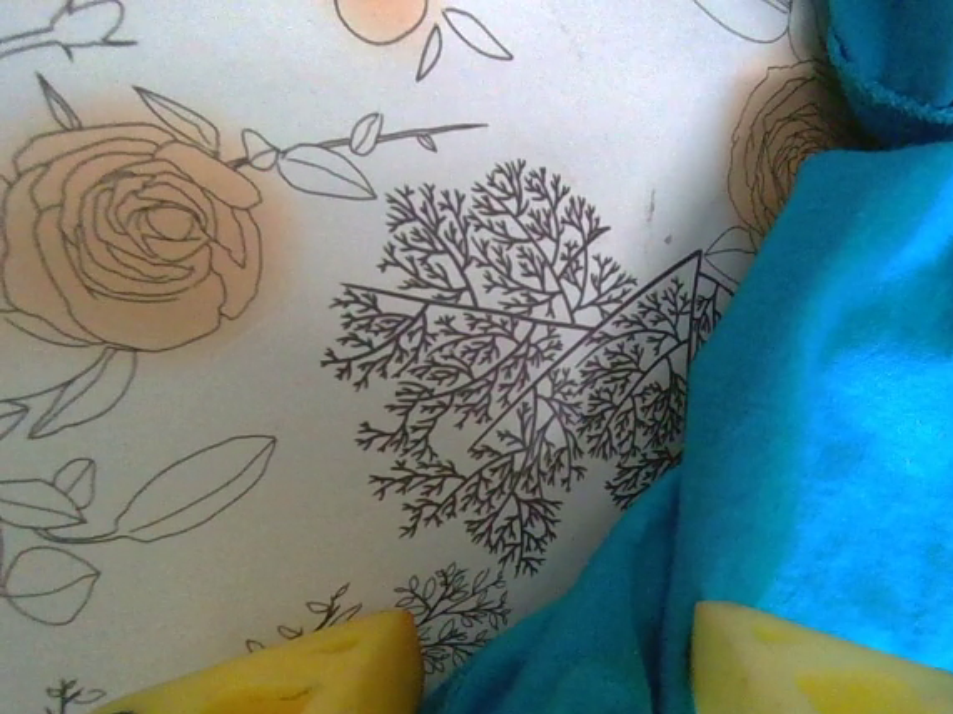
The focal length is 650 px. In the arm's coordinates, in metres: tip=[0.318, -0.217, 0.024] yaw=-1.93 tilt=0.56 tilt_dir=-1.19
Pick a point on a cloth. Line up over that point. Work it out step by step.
Cloth: at (877, 501)
Spot straight below the gripper: (552, 639)
Offset right in the image ≈ 0.051 m
Offset up in the image ≈ 0.017 m
Image right, in the arm's axes = (cos(yaw), sin(yaw)) = (cos(-1.93), sin(-1.93)) = (-0.352, -0.936)
Image up, in the arm's axes = (-sin(yaw), cos(yaw)) = (0.936, -0.352)
Move = offset right × image right + offset up × image up = 0.051 × (-0.352, -0.936) + 0.017 × (0.936, -0.352) = (-0.002, -0.054) m
New position = tip + move = (0.318, -0.217) + (-0.002, -0.054) = (0.316, -0.271) m
Distance to move = √((-0.002)² + (-0.054)²) = 0.054 m
Lined up before moving (within 0.02 m)? 0.054 ≥ 0.02, so no
